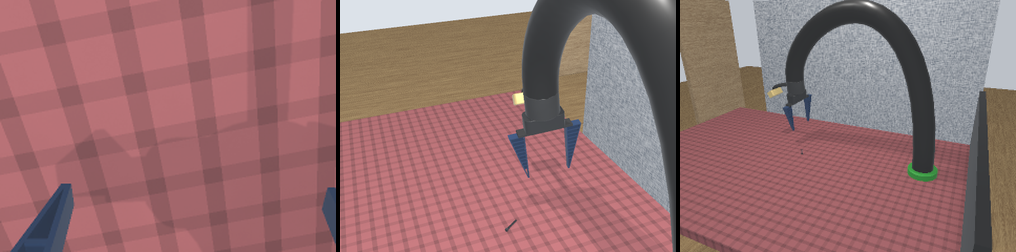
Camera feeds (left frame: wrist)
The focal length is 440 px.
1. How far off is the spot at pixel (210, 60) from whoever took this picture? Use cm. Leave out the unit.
17.5
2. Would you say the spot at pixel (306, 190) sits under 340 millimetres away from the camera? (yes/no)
Yes
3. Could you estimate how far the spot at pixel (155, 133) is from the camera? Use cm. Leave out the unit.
18.9
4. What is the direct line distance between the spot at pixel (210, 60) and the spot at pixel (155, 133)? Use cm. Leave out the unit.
3.9
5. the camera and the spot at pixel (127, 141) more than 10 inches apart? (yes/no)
No
